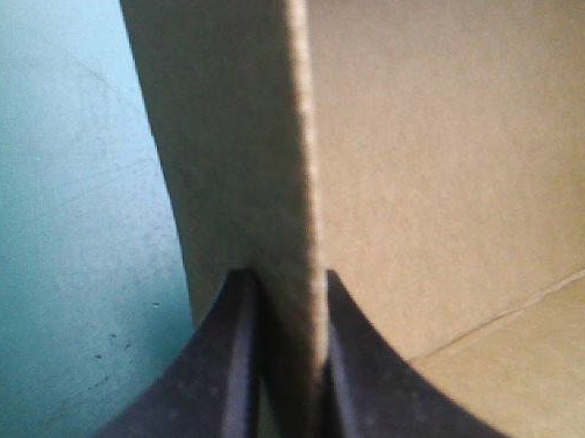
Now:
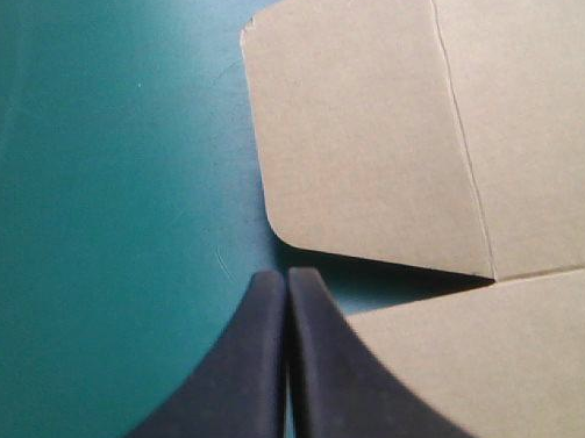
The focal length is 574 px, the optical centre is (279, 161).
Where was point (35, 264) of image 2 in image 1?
out of view
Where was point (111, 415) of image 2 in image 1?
out of view
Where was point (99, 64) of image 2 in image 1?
out of view
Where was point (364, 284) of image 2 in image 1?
out of view
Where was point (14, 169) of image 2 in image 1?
out of view
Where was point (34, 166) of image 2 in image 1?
out of view
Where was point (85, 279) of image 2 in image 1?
out of view
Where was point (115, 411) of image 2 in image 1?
out of view
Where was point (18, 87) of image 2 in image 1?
out of view
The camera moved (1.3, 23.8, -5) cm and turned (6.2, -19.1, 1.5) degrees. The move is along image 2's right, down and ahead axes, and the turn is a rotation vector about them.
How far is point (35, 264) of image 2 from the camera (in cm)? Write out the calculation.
Same point in image 1: out of view, so can't triangulate
Estimated depth ≈ 29.8 cm
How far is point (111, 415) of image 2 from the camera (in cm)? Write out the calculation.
Same point in image 1: out of view, so can't triangulate
Estimated depth ≈ 25.7 cm
